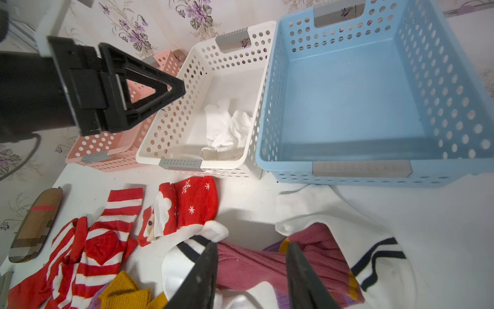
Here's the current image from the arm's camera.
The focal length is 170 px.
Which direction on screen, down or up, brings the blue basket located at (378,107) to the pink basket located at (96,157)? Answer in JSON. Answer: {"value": "down"}
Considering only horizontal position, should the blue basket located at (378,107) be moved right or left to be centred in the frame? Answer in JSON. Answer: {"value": "left"}
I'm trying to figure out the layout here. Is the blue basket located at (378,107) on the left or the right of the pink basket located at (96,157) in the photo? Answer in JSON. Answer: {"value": "right"}
